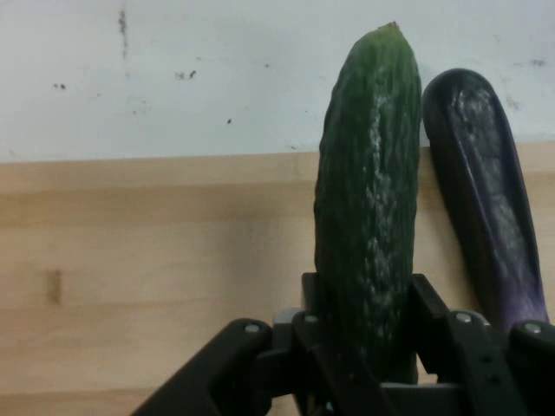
**Question:** Tell me the distance from the camera to the cucumber seen at (x=368, y=174).
Options: 8.5 cm | 4.6 cm | 15.7 cm | 29.1 cm
**Answer:** 15.7 cm

**Question:** Tell me the distance from the camera to the eggplant seen at (x=486, y=191).
Options: 10.6 cm | 18.1 cm | 31.0 cm
**Answer:** 31.0 cm

**Question:** Tell me the distance from the camera to pixel (x=336, y=68).
Options: 58.3 cm | 90.8 cm | 37.4 cm | 24.0 cm
**Answer:** 37.4 cm

**Question:** Tell me the distance from the camera to pixel (x=405, y=314).
Options: 29.4 cm | 16.0 cm
**Answer:** 16.0 cm

**Question:** Tell me the distance from the camera to pixel (x=359, y=70).
Options: 31.4 cm | 16.3 cm
**Answer:** 16.3 cm

**Question:** Tell me the distance from the camera to pixel (x=510, y=298).
Options: 42.7 cm | 29.5 cm | 20.4 cm | 14.1 cm
**Answer:** 29.5 cm

